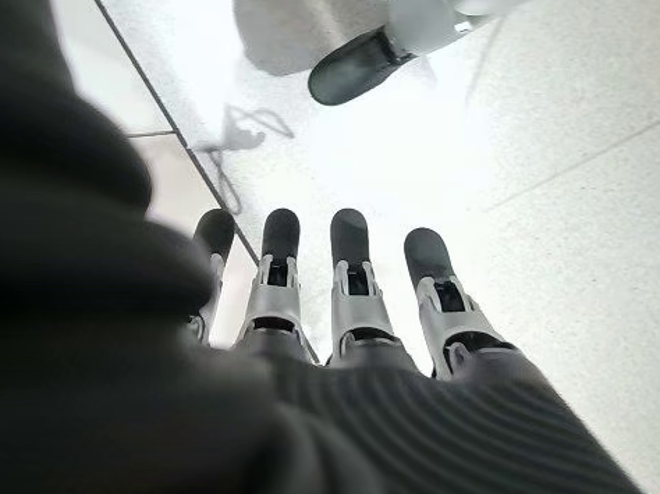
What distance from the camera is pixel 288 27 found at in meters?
0.48

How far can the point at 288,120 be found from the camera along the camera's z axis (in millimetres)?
503

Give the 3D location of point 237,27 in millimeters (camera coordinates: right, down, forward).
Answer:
(-111, -268, 474)

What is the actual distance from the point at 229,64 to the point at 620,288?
565 mm

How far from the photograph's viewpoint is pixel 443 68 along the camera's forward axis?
0.50 m

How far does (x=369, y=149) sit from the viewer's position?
20.45 inches

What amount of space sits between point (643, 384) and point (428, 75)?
491 mm

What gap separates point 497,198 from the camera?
0.54 meters

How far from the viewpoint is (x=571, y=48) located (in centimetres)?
50.3

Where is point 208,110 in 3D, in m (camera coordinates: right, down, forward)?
(-0.151, -0.171, 0.490)

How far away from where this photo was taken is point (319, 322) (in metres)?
0.55

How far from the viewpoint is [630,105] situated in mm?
523

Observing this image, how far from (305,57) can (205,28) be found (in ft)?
0.42

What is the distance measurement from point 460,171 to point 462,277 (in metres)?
0.14

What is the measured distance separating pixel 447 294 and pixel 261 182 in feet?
1.42

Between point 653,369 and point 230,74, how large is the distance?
66.3cm

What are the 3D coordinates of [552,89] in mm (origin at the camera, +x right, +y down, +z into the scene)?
(260, -187, 514)

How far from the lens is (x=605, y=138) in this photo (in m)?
0.53
